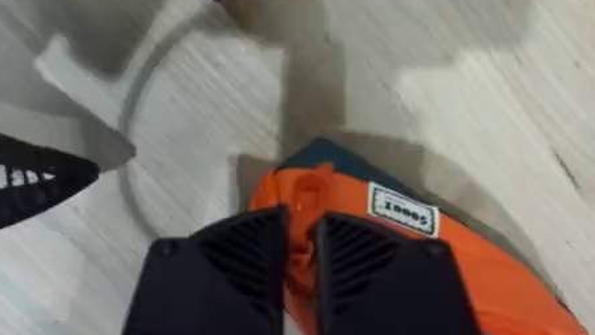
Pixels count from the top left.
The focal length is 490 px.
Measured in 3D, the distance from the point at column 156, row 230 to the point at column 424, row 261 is 180 mm.
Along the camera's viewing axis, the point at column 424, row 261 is 148 mm out.
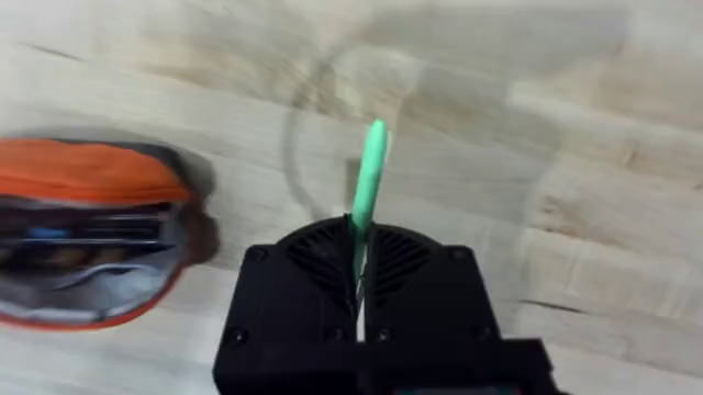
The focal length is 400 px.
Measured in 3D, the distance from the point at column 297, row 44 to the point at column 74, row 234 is 198 mm.
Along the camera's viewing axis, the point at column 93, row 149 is 269 mm out.
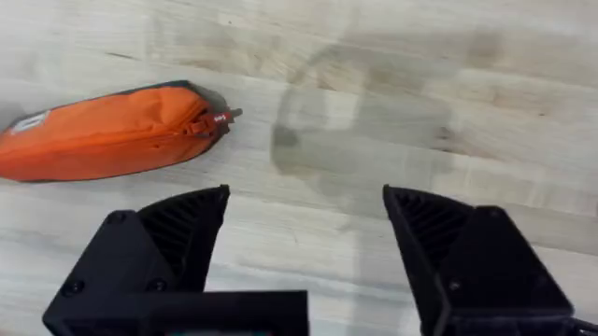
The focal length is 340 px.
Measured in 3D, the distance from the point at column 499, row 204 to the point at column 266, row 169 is 269 mm.
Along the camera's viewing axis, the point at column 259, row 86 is 371 mm out.
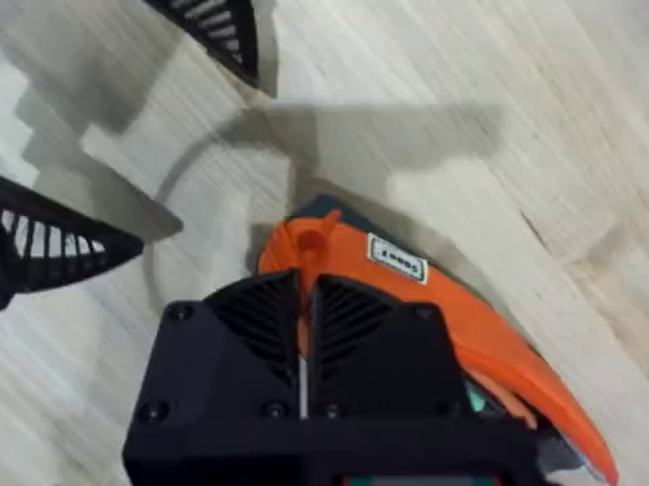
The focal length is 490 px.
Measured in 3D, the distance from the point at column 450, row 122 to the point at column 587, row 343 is 177 mm.
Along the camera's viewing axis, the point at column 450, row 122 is 306 mm out.
